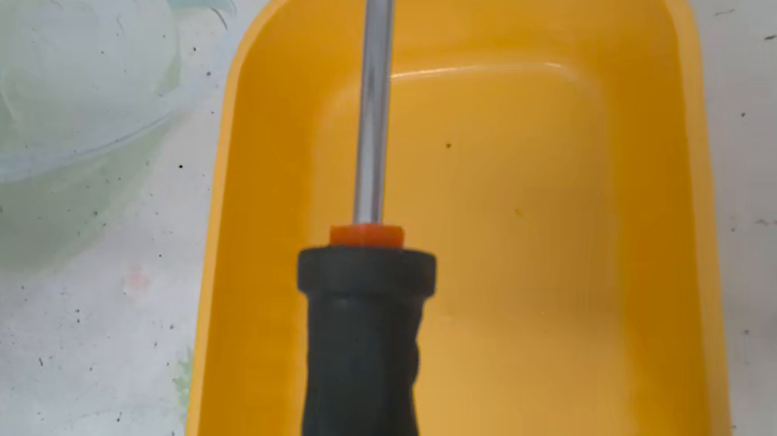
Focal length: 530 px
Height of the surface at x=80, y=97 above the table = 0.0 centimeters.
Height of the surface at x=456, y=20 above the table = 2.0 centimeters.
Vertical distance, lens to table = 23.1 centimeters.
